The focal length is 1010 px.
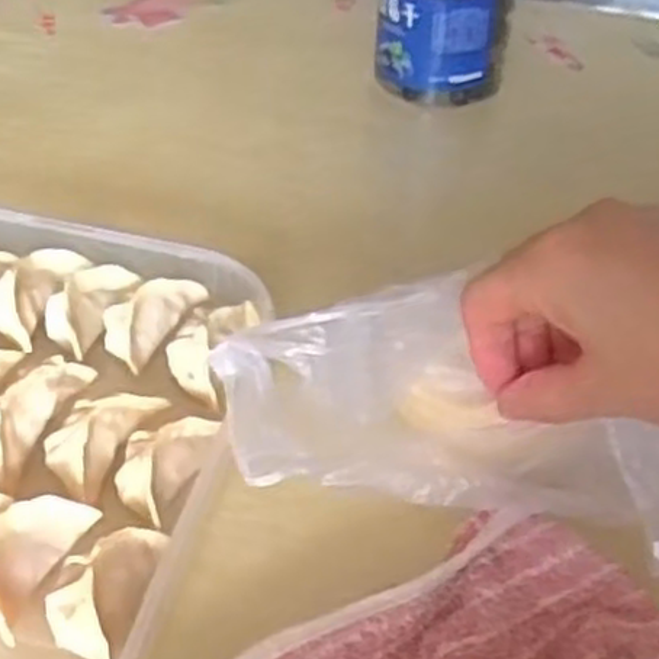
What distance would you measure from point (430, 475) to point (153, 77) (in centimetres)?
39.8

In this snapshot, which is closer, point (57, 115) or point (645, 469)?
point (645, 469)

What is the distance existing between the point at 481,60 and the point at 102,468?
365 mm

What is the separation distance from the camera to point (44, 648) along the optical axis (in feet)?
1.148

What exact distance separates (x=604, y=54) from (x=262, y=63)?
0.759ft

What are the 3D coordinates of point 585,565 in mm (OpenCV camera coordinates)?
(93, 86, 367)

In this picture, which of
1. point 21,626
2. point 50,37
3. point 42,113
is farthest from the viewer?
point 50,37

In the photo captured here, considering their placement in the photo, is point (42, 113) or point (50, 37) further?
point (50, 37)

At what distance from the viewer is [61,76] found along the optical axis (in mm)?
655

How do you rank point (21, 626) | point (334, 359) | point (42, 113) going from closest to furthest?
point (21, 626)
point (334, 359)
point (42, 113)

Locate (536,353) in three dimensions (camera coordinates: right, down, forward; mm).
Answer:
(78, 9, 383)

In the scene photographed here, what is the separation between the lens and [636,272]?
29.7cm

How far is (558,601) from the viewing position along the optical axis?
36.8 centimetres

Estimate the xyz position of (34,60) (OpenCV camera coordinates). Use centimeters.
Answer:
(-19.4, -17.6, 66.8)

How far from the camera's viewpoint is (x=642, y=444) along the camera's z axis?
37.4cm

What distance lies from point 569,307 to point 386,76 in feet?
1.194

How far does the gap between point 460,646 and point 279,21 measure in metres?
0.506

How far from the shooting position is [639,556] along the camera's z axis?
0.371m

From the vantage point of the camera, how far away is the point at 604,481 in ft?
1.231

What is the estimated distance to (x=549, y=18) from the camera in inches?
28.26

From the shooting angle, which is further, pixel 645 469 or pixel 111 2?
pixel 111 2

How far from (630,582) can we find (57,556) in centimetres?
20.9

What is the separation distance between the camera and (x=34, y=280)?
18.30 inches
